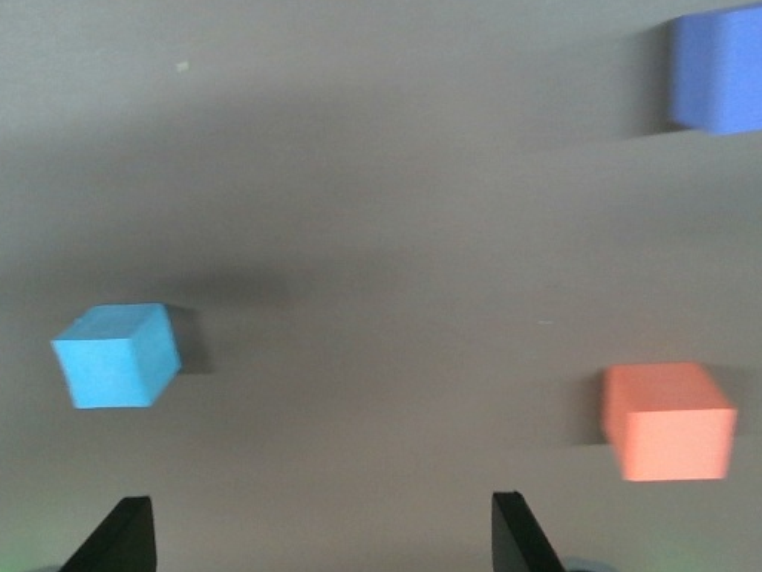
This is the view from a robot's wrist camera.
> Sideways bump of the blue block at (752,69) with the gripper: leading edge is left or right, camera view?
right
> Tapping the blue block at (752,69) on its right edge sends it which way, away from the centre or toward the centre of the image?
toward the centre
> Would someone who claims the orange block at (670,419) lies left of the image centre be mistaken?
yes
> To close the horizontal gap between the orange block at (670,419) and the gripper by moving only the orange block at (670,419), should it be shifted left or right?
left
